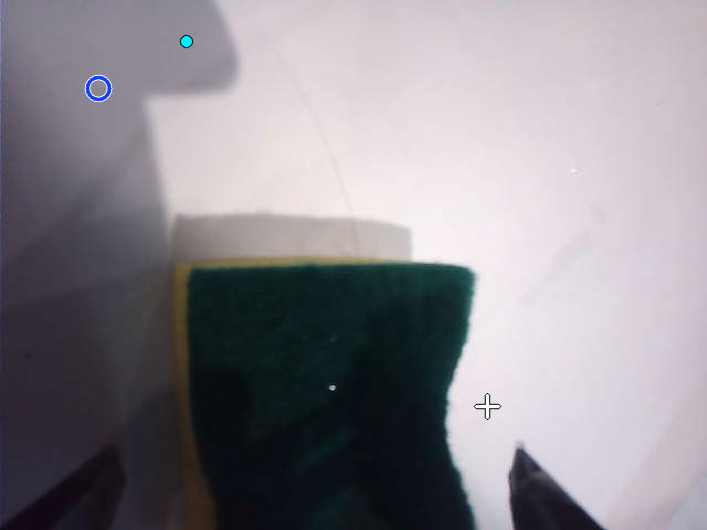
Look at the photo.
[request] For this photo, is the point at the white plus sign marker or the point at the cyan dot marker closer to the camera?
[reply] point at the cyan dot marker
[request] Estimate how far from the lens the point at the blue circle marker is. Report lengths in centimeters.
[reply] 10.7
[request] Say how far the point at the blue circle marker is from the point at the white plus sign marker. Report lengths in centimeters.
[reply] 13.8
